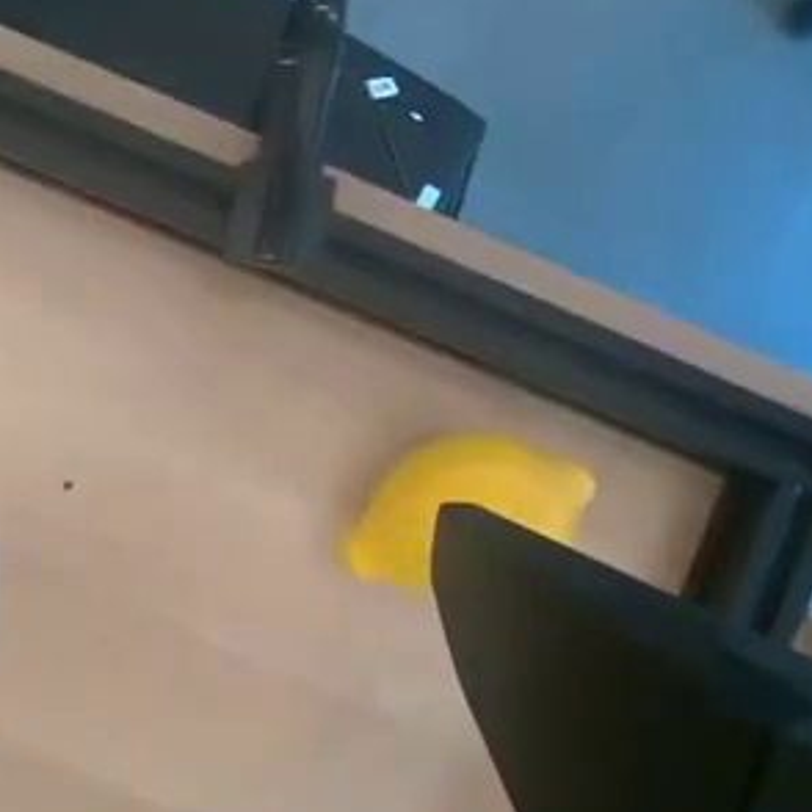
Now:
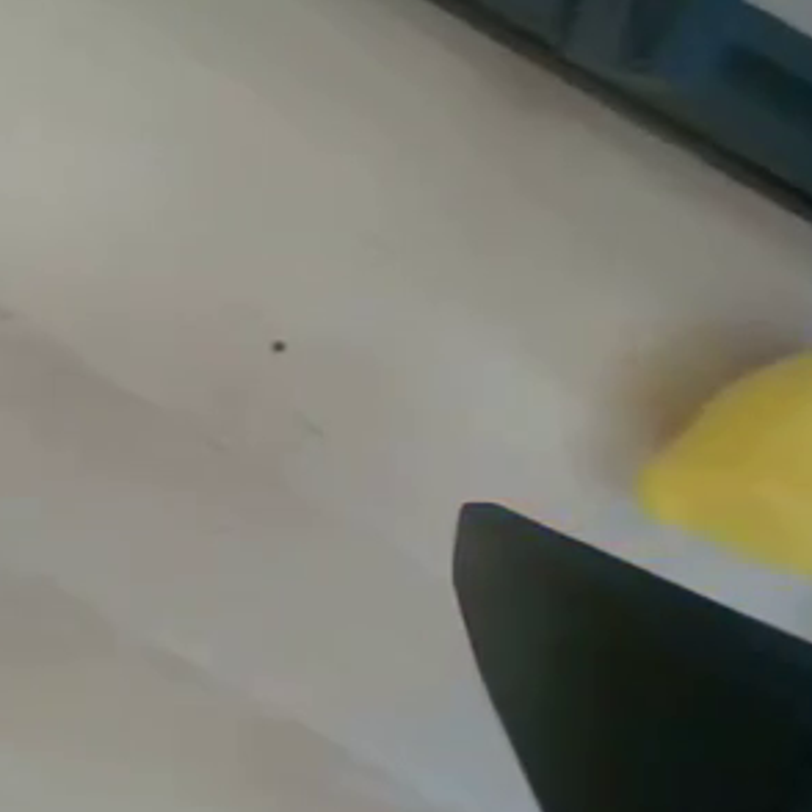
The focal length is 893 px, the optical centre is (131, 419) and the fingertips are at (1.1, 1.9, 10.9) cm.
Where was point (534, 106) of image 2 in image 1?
[222, 289]
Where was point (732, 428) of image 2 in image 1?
[403, 497]
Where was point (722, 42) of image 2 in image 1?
[322, 234]
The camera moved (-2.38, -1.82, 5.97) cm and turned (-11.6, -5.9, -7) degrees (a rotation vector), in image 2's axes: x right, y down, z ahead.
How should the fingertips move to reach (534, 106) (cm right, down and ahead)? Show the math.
In image 1: (222, 289)
Lens distortion: small
Without the rotation = (222, 289) rotated by (11.6, 5.9, 7) degrees = (351, 111)
Parallax in x = 351 - 534 = -183 px
Pixels from centre = 351 - 131 = 220 px
Depth = (focal length · move right - pixels from centre · move ahead) / parallax = (893 · (-2.38) - 220 · 5.97) / (-183) = (-2125.34 - 1313.4) / (-183) = -3438.74 / (-183) = 18.8 cm
Right of the camera ≈ 8.6 cm
Down from the camera ≈ -6.7 cm
Offset = (right, down, depth) - fingertips = (8.6, -6.7, 18.8) - (1.1, 1.9, 10.9) = (7.5, -8.6, 7.9) cm
Is that point where the fingertips would close? no
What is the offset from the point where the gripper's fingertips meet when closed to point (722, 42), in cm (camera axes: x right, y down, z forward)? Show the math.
In image 1: (322, 234)
Lens distortion: small
Without the rotation = (322, 234) rotated by (11.6, 5.9, 7) degrees = (472, 60)
Parallax in x = 472 - 722 = -250 px
Pixels from centre = 472 - 131 = 341 px
Depth = (focal length · move right - pixels from centre · move ahead) / parallax = (893 · (-2.38) - 341 · 5.97) / (-250) = (-2125.34 - 2035.77) / (-250) = -4161.11 / (-250) = 16.6 cm
Right of the camera ≈ 11.1 cm
Down from the camera ≈ -7.2 cm
Offset = (right, down, depth) - fingertips = (11.1, -7.2, 16.6) - (1.1, 1.9, 10.9) = (10.0, -9.1, 5.7) cm
Is that point where the fingertips would close? no
